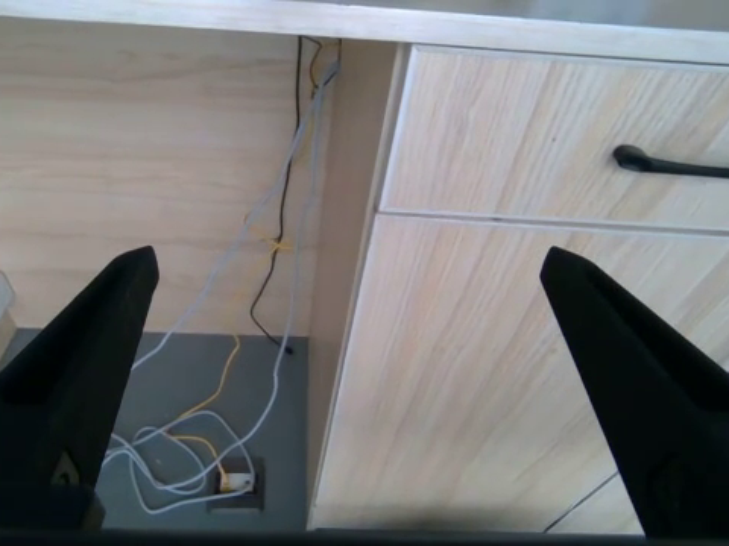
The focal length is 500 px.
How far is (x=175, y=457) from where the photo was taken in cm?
102.7

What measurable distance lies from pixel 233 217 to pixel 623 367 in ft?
3.093

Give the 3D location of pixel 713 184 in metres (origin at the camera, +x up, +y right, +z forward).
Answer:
(0.061, 0.239, 0.388)

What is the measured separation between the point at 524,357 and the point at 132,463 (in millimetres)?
845

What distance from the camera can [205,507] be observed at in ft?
3.214

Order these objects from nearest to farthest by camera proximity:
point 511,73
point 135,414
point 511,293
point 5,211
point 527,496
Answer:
point 511,73, point 511,293, point 527,496, point 5,211, point 135,414

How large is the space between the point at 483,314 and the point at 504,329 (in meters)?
0.034

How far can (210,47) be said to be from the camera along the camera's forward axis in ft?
2.531

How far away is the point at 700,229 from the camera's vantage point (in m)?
0.419

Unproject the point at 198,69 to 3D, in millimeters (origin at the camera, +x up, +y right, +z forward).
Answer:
(312, -255, 790)

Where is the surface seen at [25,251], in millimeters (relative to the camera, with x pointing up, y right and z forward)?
(45, -696, 1017)

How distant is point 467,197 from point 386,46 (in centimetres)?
11.7

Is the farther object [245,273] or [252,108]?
[245,273]

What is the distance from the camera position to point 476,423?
625 millimetres

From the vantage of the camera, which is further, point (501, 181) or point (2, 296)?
point (2, 296)

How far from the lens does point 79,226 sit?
0.982 m

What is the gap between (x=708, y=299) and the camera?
0.478 meters

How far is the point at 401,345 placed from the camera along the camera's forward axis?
509 mm

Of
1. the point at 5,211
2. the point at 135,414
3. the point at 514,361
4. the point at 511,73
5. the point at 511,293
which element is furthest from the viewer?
the point at 135,414

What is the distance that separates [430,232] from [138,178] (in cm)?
70.0

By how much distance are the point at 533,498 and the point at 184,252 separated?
0.765 meters

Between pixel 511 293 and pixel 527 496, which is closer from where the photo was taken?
pixel 511 293

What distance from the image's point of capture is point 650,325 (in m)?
0.107
